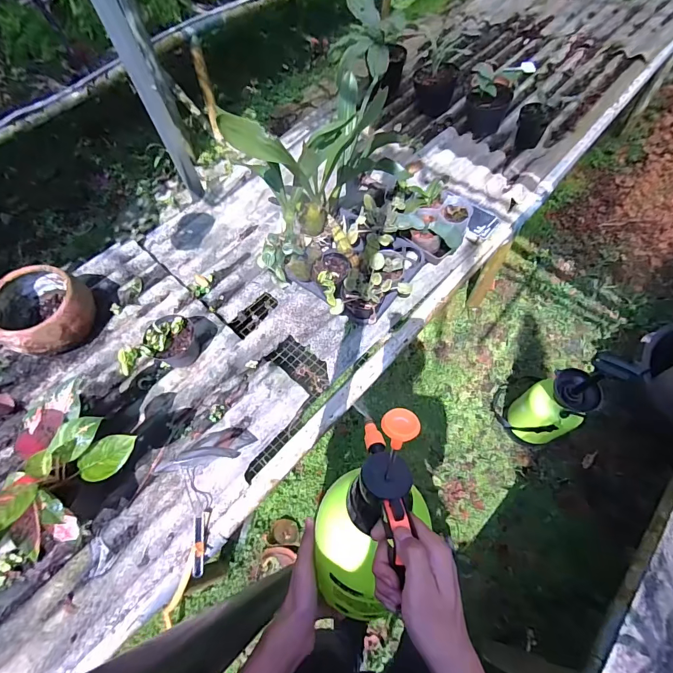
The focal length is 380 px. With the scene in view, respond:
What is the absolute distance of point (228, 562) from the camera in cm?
122.3

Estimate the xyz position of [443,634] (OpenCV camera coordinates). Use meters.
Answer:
(0.085, 0.237, 0.299)

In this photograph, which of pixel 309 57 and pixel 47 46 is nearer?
pixel 47 46

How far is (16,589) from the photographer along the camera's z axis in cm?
81.9

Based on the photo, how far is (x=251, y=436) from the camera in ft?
3.188

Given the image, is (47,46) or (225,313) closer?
(225,313)

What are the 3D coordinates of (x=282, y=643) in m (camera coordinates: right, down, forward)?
(-0.057, 0.328, 0.402)

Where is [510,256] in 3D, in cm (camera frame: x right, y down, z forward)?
(82.3, -37.7, 179.8)

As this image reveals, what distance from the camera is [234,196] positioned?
1.374 metres

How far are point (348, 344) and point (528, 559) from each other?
0.925 meters

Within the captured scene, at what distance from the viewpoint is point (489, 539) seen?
1.263 m

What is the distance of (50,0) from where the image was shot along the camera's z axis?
1630mm

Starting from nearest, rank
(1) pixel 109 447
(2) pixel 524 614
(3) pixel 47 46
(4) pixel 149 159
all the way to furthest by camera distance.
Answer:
1. (1) pixel 109 447
2. (2) pixel 524 614
3. (3) pixel 47 46
4. (4) pixel 149 159

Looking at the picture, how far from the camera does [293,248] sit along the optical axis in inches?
43.08

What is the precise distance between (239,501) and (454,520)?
78.9cm

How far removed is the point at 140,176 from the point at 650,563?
2.468 m

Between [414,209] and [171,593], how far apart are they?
3.770ft

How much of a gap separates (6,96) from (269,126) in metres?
1.141

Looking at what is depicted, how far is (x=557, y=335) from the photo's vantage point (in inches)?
62.44

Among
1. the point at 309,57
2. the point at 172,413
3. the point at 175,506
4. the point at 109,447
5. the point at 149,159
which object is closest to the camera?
the point at 109,447

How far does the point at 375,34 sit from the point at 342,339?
3.563ft

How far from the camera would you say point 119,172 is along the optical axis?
202.3 centimetres

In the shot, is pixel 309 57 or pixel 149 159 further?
pixel 309 57
